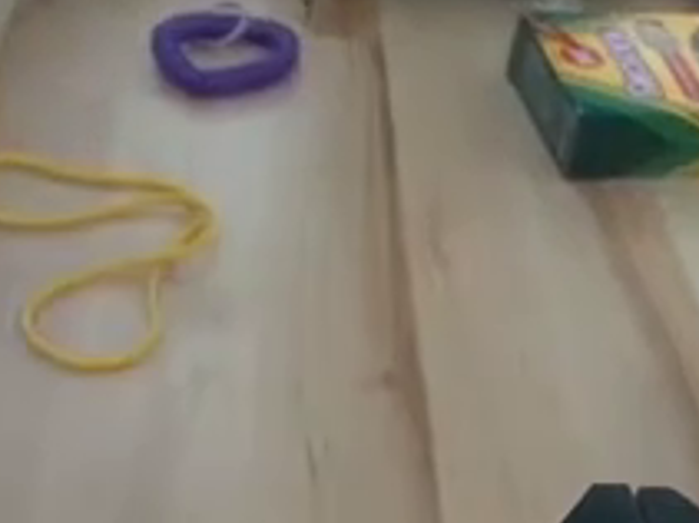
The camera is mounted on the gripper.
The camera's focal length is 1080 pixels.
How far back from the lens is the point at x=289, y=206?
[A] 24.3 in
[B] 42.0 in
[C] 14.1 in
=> C
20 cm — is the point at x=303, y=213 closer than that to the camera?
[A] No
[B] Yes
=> A
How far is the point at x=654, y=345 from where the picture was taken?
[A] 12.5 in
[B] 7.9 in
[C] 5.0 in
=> A
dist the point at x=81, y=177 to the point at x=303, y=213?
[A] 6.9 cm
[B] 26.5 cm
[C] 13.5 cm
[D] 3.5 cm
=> A
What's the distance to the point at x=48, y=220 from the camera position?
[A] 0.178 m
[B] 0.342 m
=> B
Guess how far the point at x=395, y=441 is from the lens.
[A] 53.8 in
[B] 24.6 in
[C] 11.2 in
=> C
